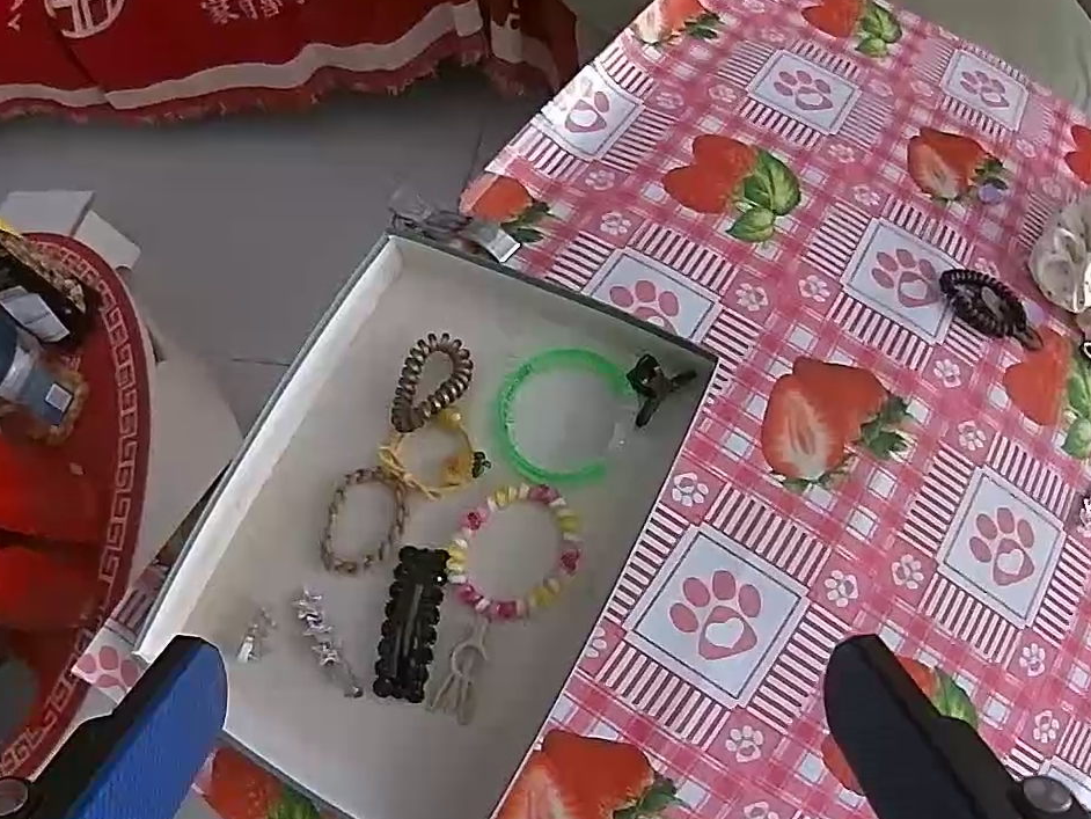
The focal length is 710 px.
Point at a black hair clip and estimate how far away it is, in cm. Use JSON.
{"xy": [410, 621], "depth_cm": 35.1}
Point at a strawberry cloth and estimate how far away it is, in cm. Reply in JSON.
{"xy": [890, 529], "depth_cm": 34.9}
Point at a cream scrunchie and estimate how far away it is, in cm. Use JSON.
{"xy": [1084, 254], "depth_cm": 35.7}
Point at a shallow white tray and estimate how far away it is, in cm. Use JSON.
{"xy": [265, 507], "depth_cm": 39.2}
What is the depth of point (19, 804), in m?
0.07
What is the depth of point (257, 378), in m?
1.05
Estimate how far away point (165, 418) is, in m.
0.69
